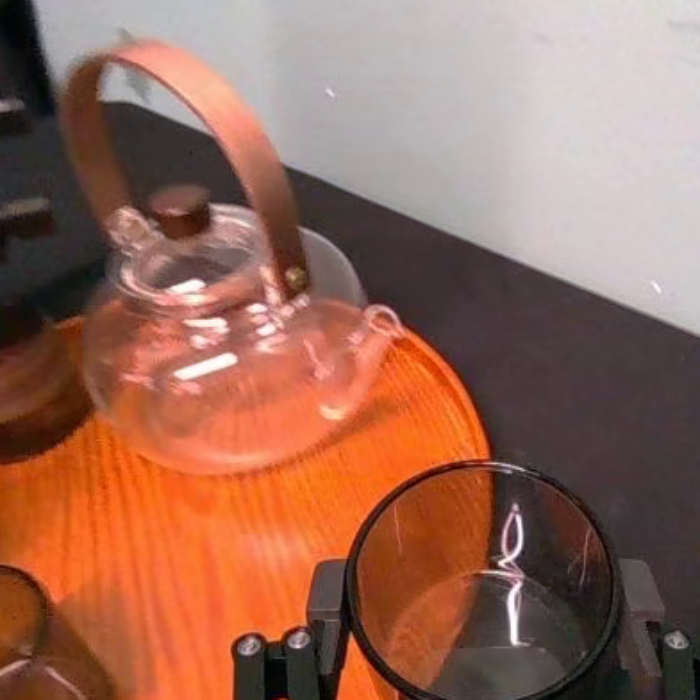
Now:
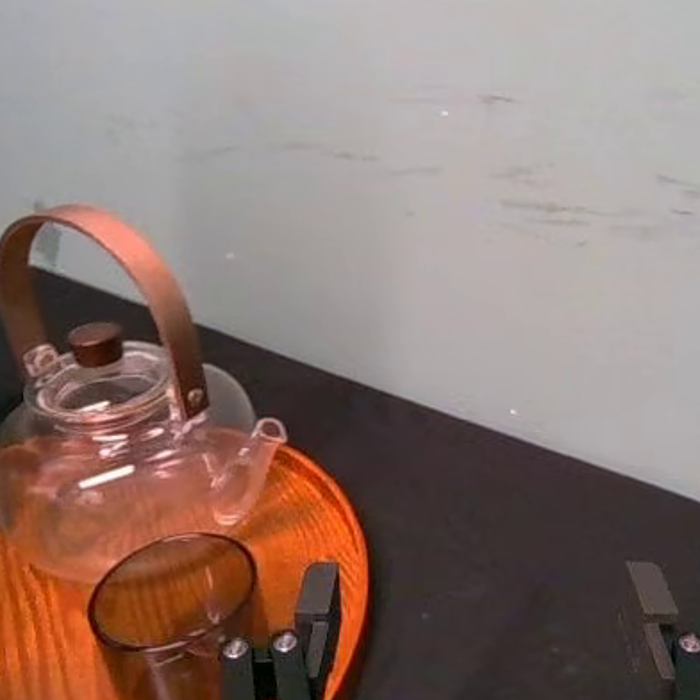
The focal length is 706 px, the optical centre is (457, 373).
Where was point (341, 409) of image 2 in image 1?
[456, 276]
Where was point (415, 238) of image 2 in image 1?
[550, 72]
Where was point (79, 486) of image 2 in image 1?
[175, 376]
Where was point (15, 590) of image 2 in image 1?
[122, 473]
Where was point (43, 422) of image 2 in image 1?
[131, 303]
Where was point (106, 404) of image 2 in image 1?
[197, 283]
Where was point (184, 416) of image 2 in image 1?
[284, 299]
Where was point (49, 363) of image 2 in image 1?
[134, 229]
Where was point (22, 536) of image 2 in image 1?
[122, 421]
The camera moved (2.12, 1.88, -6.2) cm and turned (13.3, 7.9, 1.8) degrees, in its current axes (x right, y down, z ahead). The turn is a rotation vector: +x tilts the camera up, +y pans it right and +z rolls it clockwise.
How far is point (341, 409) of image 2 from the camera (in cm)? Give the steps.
Match in image 1: (456, 276)
Lens distortion: small
Corrected for the turn = (456, 276) rotated by (-13.3, -7.9, -1.8) degrees = (357, 442)
Disparity in y = 442 − 409 = 33 px
Pixels from centre = 442 − 373 = 69 px
Depth = (focal length × move down − pixels from centre × move ahead) / disparity = (706 × 1.88 − 69 × (-6.2)) / 33 = (1327.28 − (-427.8)) / 33 = 1755.08 / 33 = 53.2 cm
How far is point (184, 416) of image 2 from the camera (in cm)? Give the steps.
Match in image 1: (284, 299)
Lens distortion: small
Corrected for the turn = (284, 299) rotated by (-13.3, -7.9, -1.8) degrees = (176, 472)
Disparity in y = 472 − 416 = 56 px
Pixels from centre = 472 − 373 = 99 px
Depth = (focal length × move down − pixels from centre × move ahead) / disparity = (706 × 1.88 − 99 × (-6.2)) / 56 = (1327.28 − (-613.8)) / 56 = 1941.08 / 56 = 34.7 cm
